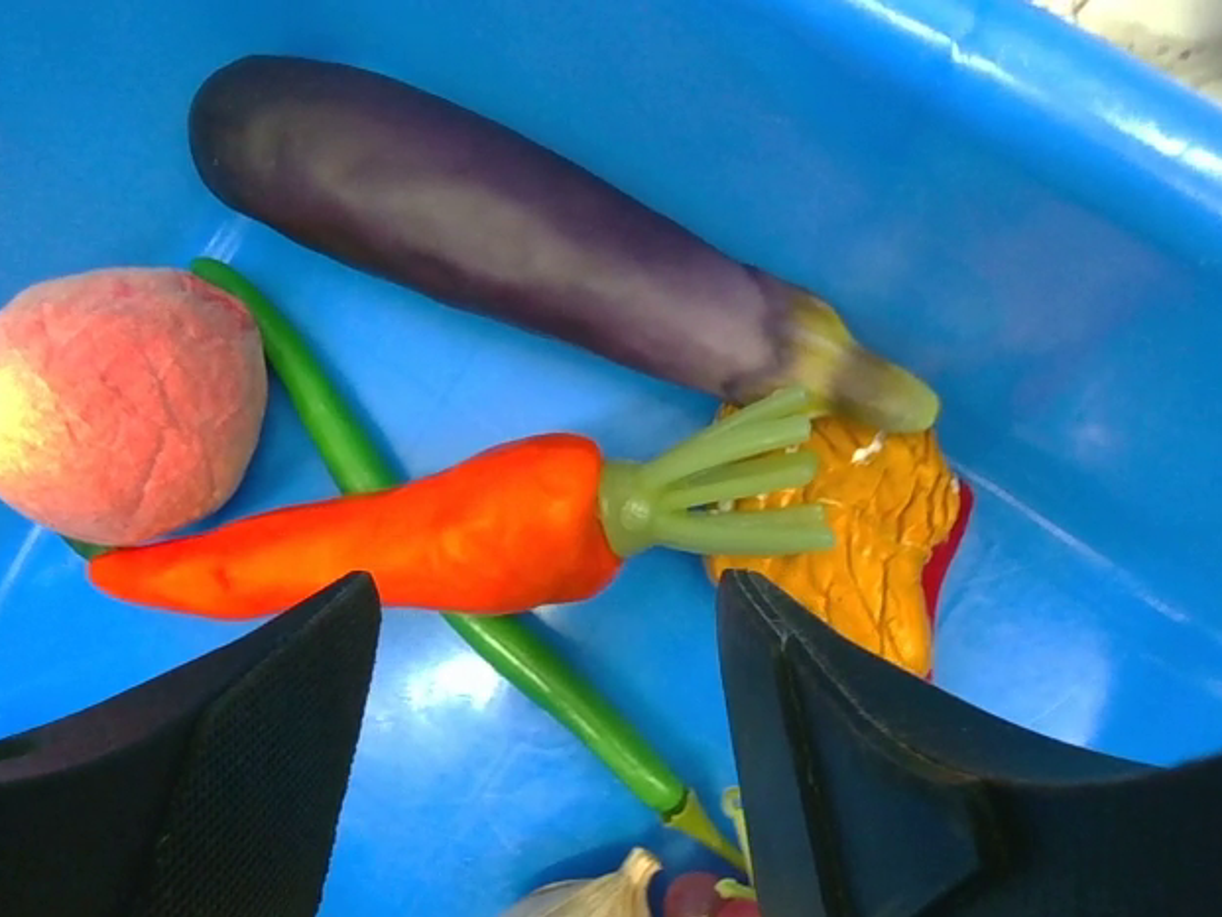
Q: From the image, estimate how long the purple eggplant located at (392,182) really is.
a. 0.20 m
b. 0.31 m
A: a
Q: How distant is the purple eggplant located at (392,182) from the blue bin located at (1134,276)?
a. 0.16 m
b. 0.11 m
A: a
Q: Pick the farther one: the purple eggplant located at (392,182) or the blue bin located at (1134,276).
a. the purple eggplant
b. the blue bin
A: a
Q: How wide must the gripper open to fit around the purple eggplant located at (392,182)?
a. 0.07 m
b. 0.04 m
c. 0.02 m
A: b
